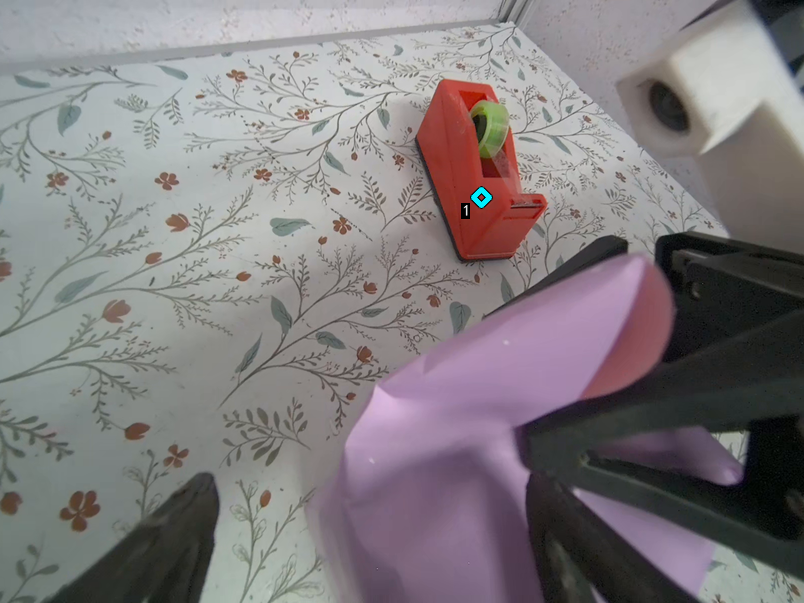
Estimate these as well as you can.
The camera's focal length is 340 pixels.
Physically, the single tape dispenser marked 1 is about 0.164 metres in length.
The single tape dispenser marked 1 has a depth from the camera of 0.272 metres.
